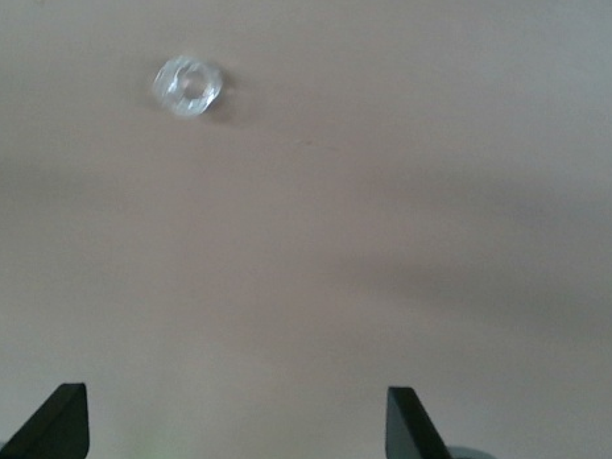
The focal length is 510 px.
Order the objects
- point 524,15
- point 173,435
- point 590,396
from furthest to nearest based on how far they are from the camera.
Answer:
point 173,435 > point 590,396 > point 524,15

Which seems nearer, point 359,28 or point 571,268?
point 359,28

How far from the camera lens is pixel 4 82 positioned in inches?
18.86

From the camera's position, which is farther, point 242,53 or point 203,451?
point 203,451

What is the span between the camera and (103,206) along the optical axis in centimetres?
52.4

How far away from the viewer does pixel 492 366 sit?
57.9 cm

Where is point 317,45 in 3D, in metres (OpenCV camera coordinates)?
(0.010, -0.168, 0.462)

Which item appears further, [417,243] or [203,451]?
[203,451]

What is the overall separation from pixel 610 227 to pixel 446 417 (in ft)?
0.895

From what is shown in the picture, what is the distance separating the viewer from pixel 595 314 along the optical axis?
0.552 m

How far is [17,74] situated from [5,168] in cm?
10.0

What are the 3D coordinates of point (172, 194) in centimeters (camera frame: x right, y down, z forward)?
(-13.8, -3.6, 51.7)

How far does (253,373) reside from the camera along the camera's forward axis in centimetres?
59.3

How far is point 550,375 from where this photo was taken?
1.903 ft

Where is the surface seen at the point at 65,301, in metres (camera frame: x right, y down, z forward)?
(-0.274, 0.082, 0.567)

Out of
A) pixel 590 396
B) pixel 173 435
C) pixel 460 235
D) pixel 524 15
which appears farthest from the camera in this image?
pixel 173 435

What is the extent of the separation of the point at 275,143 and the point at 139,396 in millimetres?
353

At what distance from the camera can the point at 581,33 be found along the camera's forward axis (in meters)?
0.454

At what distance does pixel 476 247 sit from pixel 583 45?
0.207 meters

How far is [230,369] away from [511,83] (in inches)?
16.61

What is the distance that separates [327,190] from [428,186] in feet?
0.321

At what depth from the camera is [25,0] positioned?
0.451 m

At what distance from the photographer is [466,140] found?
49.0 centimetres
